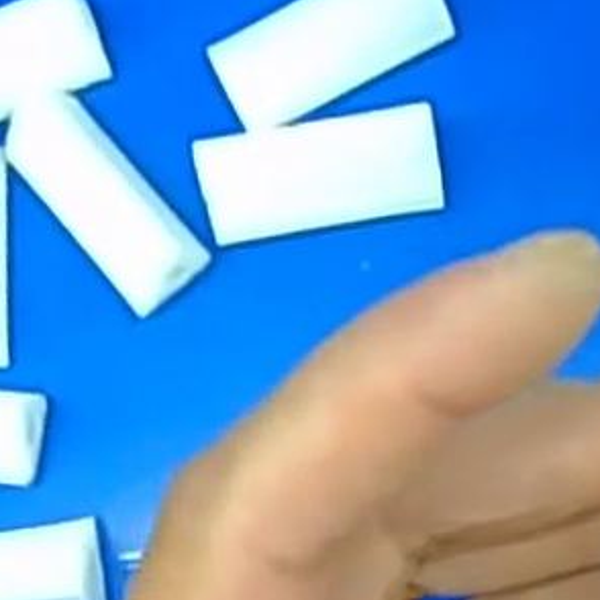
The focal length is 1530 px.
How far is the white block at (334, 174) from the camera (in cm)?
29.6
